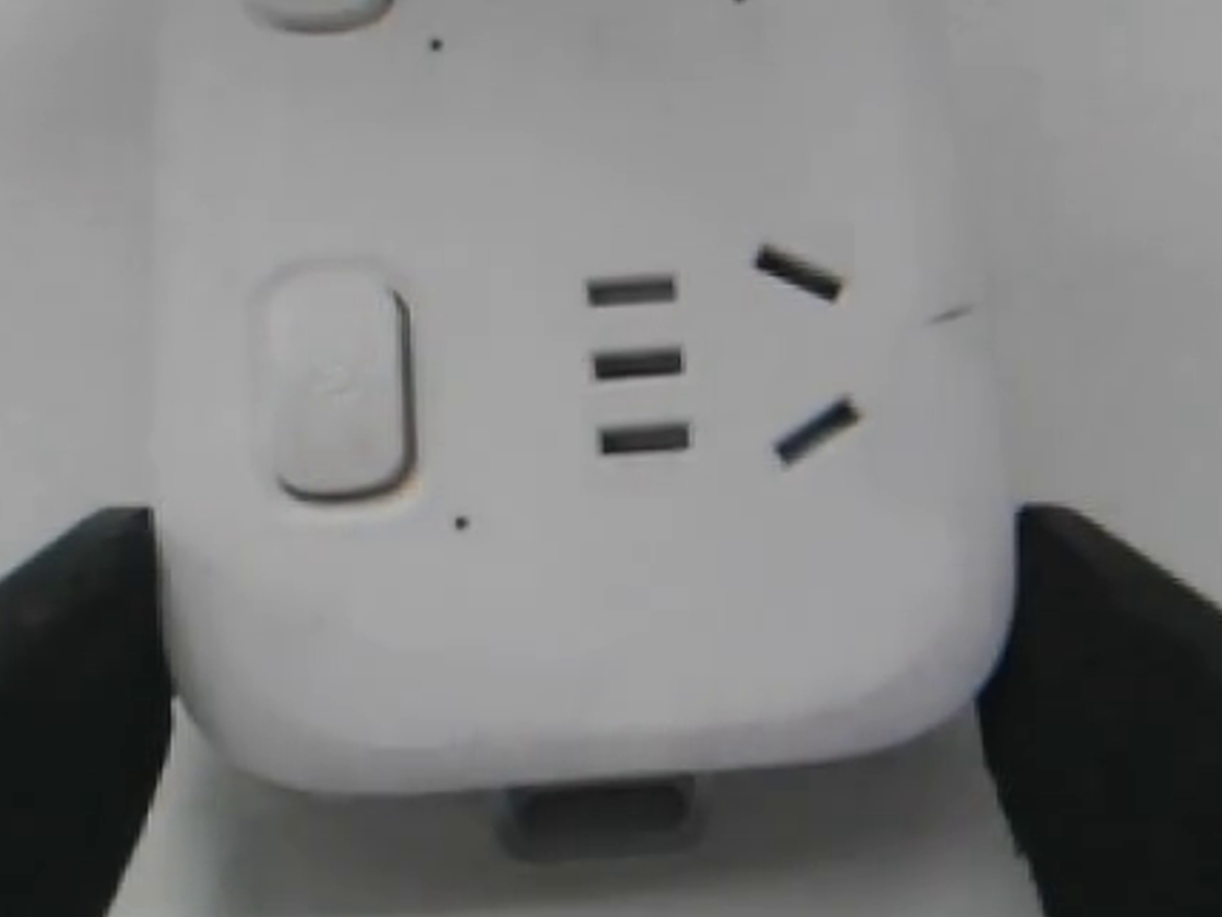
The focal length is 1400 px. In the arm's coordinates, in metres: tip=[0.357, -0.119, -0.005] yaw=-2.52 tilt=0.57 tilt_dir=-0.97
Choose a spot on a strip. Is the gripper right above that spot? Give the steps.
Strip: at (582, 533)
Where the gripper would land: (595, 669)
Error right in the image ≈ -0.001 m
Error up in the image ≈ 0.011 m
Image right, in the arm's axes = (cos(yaw), sin(yaw)) = (cos(-2.52), sin(-2.52)) = (-0.813, -0.582)
Image up, in the arm's axes = (-sin(yaw), cos(yaw)) = (0.582, -0.813)
Move = error right * image right + error up * image up = -0.001 * (-0.813, -0.582) + 0.011 * (0.582, -0.813) = (0.007, -0.008) m
New position = tip + move = (0.357, -0.119) + (0.007, -0.008) = (0.364, -0.127) m
Distance to move = sqrt(0.007^2 + (-0.008)^2) = 0.011 m
Lined up (within 0.02 m)? 0.011 < 0.02, so yes
